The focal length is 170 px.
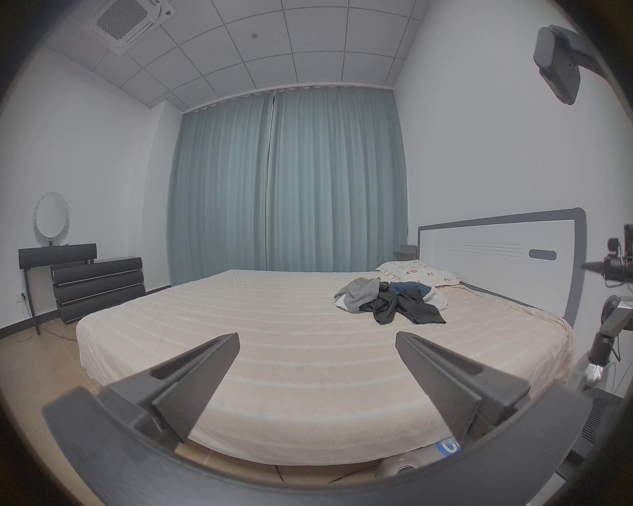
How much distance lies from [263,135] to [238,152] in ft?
1.290

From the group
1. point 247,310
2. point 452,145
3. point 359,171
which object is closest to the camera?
point 247,310

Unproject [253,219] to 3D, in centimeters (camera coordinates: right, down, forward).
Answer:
(-74.2, -39.7, 194.9)

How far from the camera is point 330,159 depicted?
185.7cm

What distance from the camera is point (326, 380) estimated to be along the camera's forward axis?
0.330 metres

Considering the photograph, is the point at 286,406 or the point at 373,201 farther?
the point at 373,201

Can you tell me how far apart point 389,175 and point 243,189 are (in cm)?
177.1

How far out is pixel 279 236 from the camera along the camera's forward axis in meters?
1.951

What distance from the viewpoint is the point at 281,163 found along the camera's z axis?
6.191 ft

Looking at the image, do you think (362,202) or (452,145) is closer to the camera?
(452,145)

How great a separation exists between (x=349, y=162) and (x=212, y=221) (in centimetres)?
185.1

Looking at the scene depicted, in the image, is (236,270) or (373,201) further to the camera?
(373,201)

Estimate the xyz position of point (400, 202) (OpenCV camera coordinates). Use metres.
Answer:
(1.011, -0.596, 1.863)

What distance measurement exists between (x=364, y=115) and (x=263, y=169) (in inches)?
57.71

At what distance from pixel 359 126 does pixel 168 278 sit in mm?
3409

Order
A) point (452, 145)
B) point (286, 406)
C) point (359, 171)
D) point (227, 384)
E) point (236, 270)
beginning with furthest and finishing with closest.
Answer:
1. point (359, 171)
2. point (236, 270)
3. point (452, 145)
4. point (227, 384)
5. point (286, 406)

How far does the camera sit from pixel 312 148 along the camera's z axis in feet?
6.092

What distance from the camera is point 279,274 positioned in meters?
1.547

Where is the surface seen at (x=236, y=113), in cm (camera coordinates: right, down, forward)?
(-111.8, -196.6, 186.6)

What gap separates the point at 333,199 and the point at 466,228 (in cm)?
134.7

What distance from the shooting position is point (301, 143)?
1.858 metres

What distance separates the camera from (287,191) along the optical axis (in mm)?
1910

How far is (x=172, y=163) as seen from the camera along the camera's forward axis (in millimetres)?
1959
